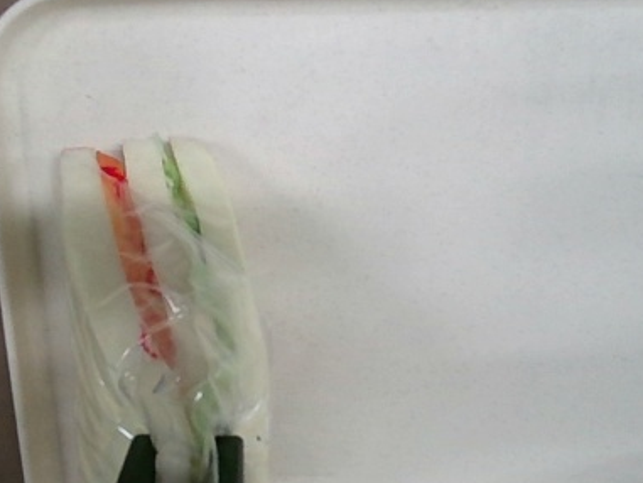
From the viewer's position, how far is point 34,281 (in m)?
0.225

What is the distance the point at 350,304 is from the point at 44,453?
128 millimetres

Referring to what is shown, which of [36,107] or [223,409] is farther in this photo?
[36,107]

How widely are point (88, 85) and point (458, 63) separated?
0.412ft

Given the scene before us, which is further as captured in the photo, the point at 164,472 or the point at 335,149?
the point at 335,149

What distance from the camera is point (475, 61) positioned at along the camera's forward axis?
0.230m

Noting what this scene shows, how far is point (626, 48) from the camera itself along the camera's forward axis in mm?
236

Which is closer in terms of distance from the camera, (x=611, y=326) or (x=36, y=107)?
(x=36, y=107)

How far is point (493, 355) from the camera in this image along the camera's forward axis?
253 mm

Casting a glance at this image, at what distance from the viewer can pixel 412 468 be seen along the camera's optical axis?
25.8cm

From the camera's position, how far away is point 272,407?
0.806 ft

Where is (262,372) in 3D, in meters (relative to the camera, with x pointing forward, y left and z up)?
(0.158, 0.015, -0.032)

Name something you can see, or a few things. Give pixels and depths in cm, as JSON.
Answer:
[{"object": "tray", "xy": [480, 228], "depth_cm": 24.2}, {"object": "sandwich", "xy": [162, 287], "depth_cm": 16.0}]

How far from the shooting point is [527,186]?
24.1 centimetres

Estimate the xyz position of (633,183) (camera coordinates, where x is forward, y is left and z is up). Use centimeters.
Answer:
(24.6, -11.2, 2.1)

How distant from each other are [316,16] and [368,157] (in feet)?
0.167

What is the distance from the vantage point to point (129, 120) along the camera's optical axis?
21.8cm

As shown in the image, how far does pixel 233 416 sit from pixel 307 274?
3.83 inches
